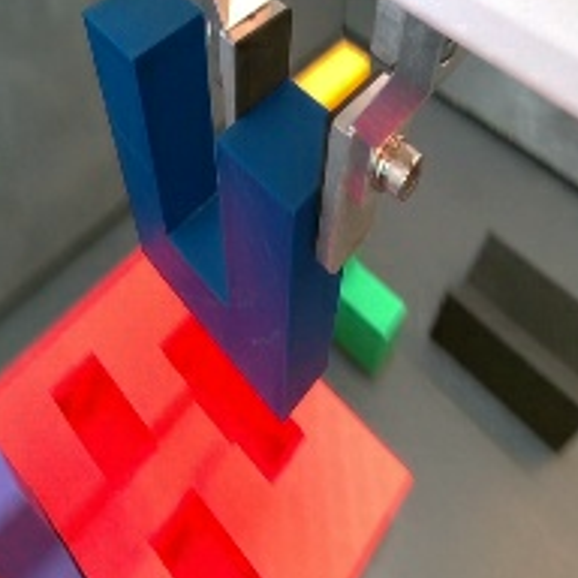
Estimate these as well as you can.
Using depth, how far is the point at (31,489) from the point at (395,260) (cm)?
The distance is about 33.1 cm.
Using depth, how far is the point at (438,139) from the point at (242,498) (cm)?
The distance is about 39.2 cm.
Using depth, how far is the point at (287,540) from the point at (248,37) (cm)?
The distance is about 21.6 cm.
